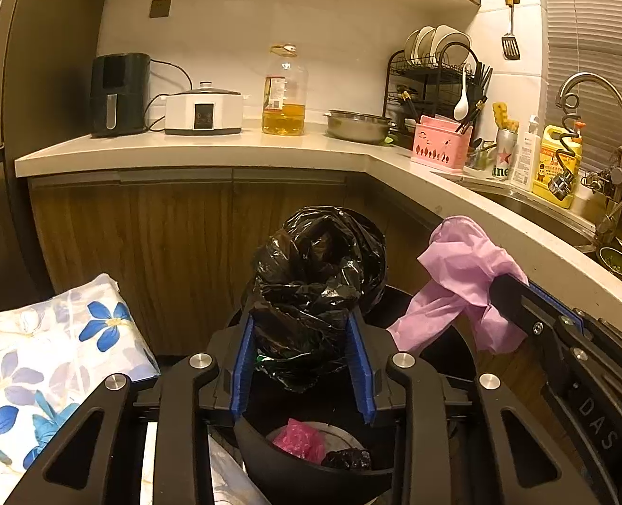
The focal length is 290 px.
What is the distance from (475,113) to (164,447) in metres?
0.81

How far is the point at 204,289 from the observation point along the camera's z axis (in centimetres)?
79.1

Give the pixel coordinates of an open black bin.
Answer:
[313,479]

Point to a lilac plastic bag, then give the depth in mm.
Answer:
(455, 257), 138 mm

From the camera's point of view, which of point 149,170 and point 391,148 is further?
point 391,148

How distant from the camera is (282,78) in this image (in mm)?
864

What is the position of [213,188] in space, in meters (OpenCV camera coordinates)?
(-0.235, -0.153, 0.669)

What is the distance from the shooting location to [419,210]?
55.8 cm

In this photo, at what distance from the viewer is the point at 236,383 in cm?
7.5

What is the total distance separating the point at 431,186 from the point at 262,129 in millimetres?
792

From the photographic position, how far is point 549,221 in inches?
23.21

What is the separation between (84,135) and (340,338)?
49.24 inches

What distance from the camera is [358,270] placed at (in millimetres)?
116

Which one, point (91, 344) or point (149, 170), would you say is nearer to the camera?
point (91, 344)

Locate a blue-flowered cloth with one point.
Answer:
[20,352]

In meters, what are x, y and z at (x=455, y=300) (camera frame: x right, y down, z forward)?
(0.076, 0.026, 0.140)

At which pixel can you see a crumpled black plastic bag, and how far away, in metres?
[318, 257], 0.119 metres

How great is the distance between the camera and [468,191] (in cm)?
47.7

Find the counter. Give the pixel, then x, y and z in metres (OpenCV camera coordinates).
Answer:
(209, 149), at (-0.231, -0.235, 0.610)

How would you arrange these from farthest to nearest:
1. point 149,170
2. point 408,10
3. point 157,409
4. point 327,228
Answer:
1. point 408,10
2. point 149,170
3. point 327,228
4. point 157,409

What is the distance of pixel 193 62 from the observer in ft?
3.00

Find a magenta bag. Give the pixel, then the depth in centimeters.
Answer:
[299,441], 35.3 centimeters

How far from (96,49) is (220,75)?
0.58 metres
